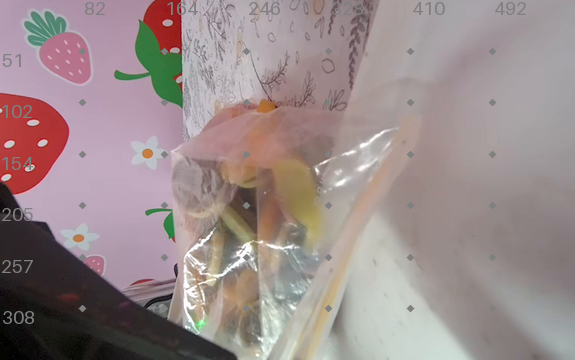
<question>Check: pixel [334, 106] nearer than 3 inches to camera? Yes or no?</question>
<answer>no</answer>
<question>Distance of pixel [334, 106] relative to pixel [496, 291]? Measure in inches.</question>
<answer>Roughly 4 inches in a straight line.</answer>
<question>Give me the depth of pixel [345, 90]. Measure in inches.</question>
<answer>Somewhere near 5 inches.</answer>
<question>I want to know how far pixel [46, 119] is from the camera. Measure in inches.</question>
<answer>Maybe 20 inches.</answer>
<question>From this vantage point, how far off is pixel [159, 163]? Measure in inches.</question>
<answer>About 25 inches.</answer>
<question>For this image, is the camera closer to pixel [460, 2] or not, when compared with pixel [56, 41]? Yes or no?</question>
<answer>yes</answer>
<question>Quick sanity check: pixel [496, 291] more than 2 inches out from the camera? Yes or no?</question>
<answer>yes</answer>
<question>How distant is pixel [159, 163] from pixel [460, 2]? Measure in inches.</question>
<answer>They're about 24 inches apart.</answer>
